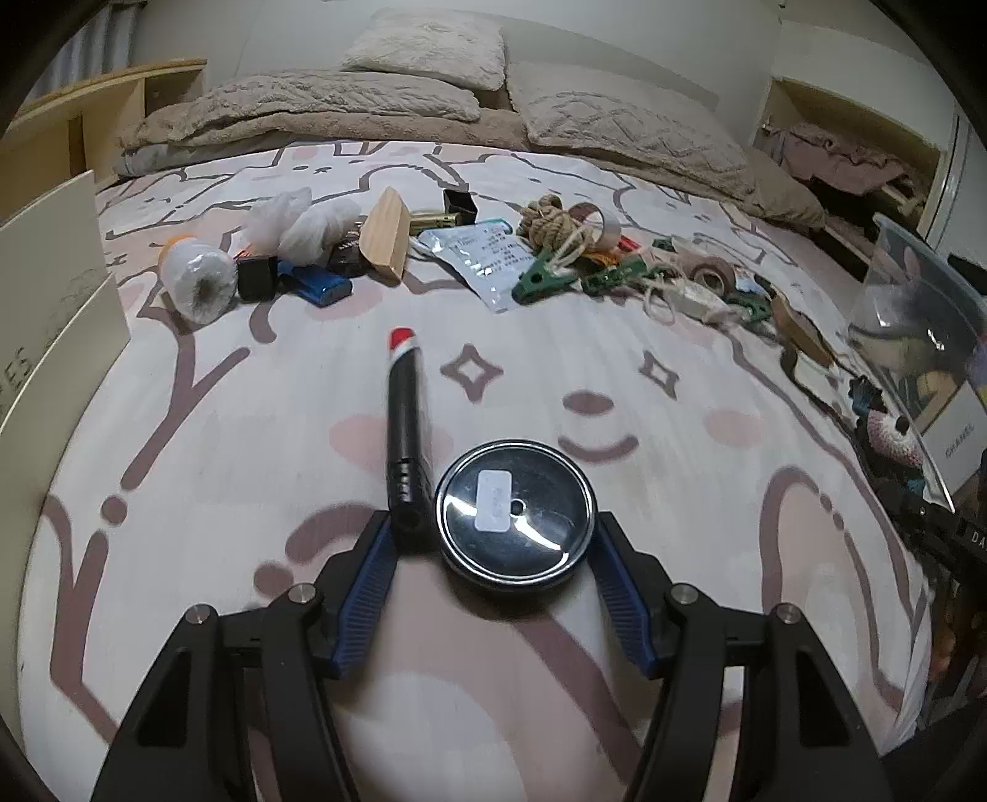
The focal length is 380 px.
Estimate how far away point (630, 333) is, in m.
0.209
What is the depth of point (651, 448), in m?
0.149
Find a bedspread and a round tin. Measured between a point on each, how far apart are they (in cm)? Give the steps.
Bedspread: pixel (224, 458), depth ≈ 11.6 cm
Round tin: pixel (516, 508), depth ≈ 10.9 cm
Gap across the image ≈ 10.7 cm
Depth gap = 11.6 − 10.9 = 0.7 cm
Distance = √(gap across the image² + depth gap²) = √(10.7² + 0.7²) = 10.7 cm
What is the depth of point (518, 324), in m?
0.196
